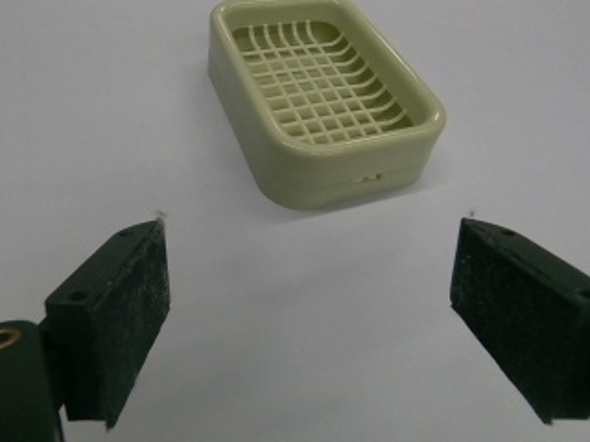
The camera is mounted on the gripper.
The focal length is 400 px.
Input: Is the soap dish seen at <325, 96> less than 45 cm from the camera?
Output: Yes.
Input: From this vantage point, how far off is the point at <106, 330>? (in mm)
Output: 68 mm.
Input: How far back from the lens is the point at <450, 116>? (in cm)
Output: 23.3 cm.
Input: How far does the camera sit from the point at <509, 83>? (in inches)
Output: 10.3 in.
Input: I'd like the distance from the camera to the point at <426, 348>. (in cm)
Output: 15.0 cm.
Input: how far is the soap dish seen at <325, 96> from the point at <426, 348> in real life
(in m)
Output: 0.128 m.
